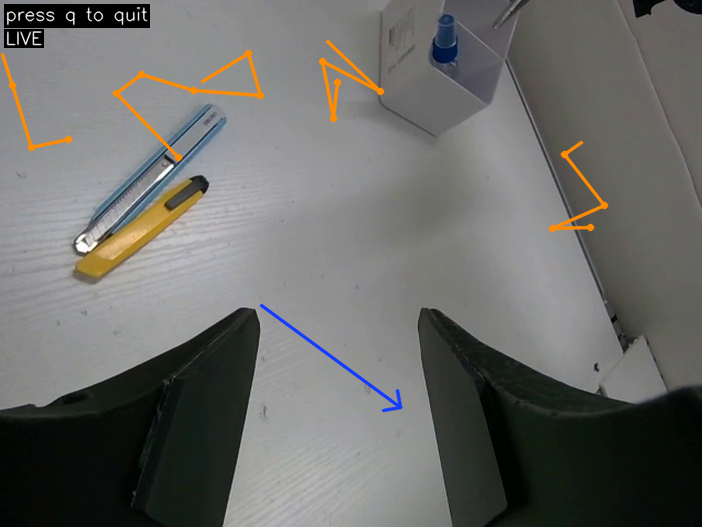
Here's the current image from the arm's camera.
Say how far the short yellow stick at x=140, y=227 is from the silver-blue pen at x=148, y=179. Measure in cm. 3.6
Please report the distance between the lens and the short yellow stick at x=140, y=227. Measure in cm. 26.3
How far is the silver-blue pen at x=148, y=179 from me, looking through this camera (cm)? 27.8
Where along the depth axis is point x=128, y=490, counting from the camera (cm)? 6.6
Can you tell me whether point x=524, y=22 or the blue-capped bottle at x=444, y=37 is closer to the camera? blue-capped bottle at x=444, y=37
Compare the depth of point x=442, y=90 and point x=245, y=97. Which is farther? point x=442, y=90
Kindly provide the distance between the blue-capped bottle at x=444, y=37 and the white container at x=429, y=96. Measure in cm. 6.1
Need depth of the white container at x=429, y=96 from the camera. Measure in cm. 42.9
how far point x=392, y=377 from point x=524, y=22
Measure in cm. 63.8
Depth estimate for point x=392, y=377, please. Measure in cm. 35.8
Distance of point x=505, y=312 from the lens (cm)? 48.1
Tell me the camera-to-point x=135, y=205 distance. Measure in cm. 26.8
